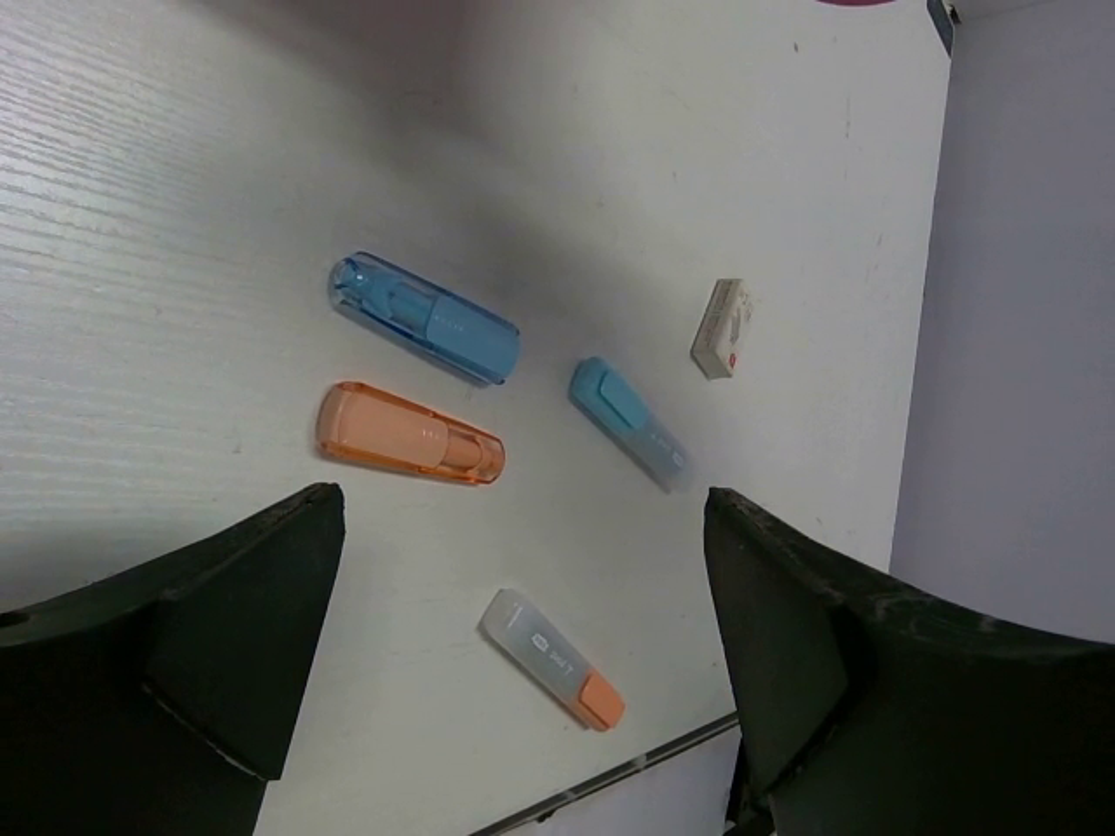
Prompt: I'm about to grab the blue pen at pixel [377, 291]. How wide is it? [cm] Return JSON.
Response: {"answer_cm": 2.3}

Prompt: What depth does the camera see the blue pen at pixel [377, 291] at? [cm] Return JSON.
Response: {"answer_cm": 23.8}

